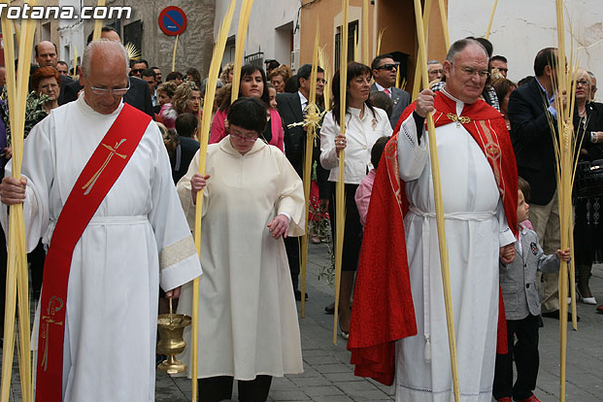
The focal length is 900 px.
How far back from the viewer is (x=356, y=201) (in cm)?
641

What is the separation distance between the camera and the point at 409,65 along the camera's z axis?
14.8 metres

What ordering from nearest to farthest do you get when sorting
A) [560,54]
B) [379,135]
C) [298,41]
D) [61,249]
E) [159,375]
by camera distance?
[61,249], [560,54], [159,375], [379,135], [298,41]

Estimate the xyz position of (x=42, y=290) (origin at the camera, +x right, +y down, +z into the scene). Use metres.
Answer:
(-1.16, 0.40, 4.01)

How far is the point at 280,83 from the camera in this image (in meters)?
10.2

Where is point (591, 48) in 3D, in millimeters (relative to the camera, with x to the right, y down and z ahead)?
(3685, -1941, 11441)

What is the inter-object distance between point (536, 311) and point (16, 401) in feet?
10.1

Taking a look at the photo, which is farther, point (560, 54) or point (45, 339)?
point (560, 54)

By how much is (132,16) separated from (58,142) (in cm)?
2248

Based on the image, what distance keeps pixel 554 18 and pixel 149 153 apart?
9.17 m

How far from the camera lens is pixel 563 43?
4.68 meters

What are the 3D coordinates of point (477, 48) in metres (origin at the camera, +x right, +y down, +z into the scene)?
(0.86, -0.75, 4.43)

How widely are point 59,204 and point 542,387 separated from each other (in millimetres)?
3344

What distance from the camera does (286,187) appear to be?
17.1 ft

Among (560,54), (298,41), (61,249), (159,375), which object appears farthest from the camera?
(298,41)

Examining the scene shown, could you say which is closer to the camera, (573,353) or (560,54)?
(560,54)

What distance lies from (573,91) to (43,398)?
10.9 ft

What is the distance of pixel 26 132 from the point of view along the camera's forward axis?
6322mm

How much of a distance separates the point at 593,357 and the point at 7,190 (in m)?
4.53

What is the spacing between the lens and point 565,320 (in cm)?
489

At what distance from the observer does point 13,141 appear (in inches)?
134

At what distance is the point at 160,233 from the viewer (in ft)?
13.8

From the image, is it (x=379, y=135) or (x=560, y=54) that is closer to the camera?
(x=560, y=54)
